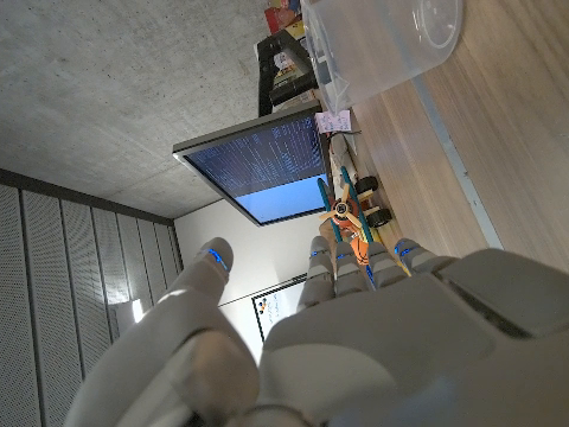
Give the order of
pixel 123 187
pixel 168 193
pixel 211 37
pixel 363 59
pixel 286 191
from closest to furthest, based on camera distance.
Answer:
1. pixel 363 59
2. pixel 286 191
3. pixel 211 37
4. pixel 123 187
5. pixel 168 193

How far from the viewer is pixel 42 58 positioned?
1.001 meters

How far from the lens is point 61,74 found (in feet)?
3.500

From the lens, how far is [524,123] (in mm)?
156

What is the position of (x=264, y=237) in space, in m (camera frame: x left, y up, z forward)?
(0.178, -0.211, 2.410)

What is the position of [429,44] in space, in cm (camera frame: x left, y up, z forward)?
(-10.5, 11.2, 19.4)

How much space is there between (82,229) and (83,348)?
2.190ft

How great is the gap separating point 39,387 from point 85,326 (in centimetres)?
33.1

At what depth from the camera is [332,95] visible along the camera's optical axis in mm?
224

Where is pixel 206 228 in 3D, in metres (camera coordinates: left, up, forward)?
(0.757, -0.140, 2.578)

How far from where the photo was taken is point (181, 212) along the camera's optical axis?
2.544 metres

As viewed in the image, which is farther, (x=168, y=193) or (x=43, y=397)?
(x=168, y=193)

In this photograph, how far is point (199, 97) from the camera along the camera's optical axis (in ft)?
4.484

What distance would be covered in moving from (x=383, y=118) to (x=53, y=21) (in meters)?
1.134

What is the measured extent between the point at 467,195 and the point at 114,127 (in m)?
1.589

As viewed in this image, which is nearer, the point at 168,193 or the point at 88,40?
the point at 88,40

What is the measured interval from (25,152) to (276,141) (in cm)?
144.5

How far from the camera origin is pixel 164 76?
120.3 centimetres

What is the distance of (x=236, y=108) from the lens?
1500 mm

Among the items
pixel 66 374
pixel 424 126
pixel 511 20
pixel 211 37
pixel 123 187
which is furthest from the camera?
pixel 123 187

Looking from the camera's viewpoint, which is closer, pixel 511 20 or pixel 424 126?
pixel 511 20

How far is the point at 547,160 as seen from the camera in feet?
0.488

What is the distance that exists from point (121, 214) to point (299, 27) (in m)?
1.830
